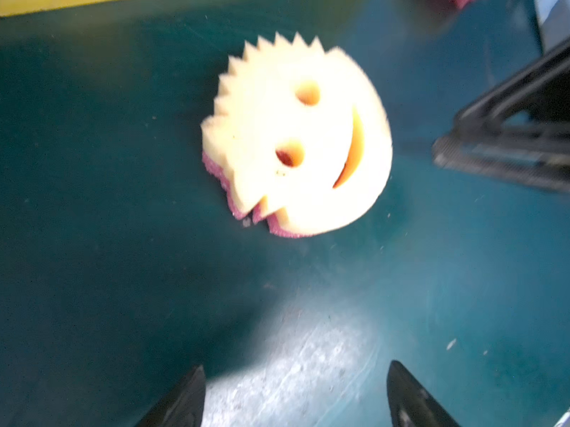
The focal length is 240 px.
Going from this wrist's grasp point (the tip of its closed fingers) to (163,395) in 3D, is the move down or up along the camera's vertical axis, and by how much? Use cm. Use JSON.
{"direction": "down", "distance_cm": 2.8}

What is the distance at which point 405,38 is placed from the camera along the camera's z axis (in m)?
0.22

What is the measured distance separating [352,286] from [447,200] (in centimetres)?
12.2

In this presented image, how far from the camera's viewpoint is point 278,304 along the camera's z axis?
144mm

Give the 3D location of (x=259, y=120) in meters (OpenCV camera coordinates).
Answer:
(-0.012, -0.040, 0.118)

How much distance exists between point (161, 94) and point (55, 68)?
0.152 ft

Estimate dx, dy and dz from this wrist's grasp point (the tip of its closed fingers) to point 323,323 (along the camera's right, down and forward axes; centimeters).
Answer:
(2.2, 0.9, 6.2)

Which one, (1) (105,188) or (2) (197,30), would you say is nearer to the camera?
(1) (105,188)

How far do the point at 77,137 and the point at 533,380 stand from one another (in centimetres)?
40.1

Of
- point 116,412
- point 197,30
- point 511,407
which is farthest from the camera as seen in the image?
point 511,407

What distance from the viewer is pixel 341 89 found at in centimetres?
13.5

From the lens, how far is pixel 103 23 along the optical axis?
5.62 inches

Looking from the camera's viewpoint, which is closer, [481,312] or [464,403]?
[464,403]

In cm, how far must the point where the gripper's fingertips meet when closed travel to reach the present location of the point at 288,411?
6.9

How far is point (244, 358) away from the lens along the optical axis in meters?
0.13

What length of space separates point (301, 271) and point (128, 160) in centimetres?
11.3

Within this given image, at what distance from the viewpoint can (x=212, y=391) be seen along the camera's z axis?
12.5 centimetres

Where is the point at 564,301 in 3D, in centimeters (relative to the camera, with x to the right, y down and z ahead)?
(30.9, 9.0, 24.4)

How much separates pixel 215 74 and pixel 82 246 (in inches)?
4.58

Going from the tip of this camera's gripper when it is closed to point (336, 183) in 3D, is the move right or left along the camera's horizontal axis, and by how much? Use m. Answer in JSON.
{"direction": "right", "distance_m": 0.025}

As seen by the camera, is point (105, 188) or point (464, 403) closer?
point (105, 188)

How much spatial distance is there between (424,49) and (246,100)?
20.4cm

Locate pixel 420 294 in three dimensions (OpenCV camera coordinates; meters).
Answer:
(0.108, 0.061, 0.181)

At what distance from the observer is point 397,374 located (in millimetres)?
79

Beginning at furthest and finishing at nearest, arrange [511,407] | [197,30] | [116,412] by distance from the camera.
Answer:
[511,407], [197,30], [116,412]

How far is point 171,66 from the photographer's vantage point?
0.493 feet

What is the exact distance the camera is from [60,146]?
0.12 meters
